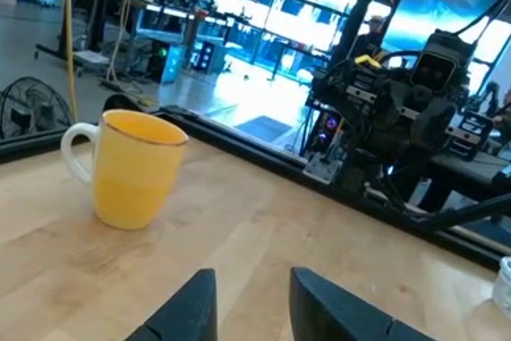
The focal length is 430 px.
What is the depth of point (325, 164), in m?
0.80
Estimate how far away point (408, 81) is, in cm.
56.3
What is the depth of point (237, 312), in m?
0.38
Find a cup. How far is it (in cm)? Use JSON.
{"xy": [137, 143], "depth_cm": 38.4}
